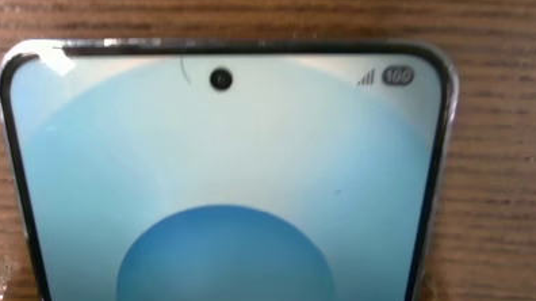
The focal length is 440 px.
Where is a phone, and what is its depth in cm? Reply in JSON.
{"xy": [225, 162], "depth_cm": 7.3}
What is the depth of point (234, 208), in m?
0.076
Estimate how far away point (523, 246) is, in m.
0.088
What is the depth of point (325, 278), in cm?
8.2
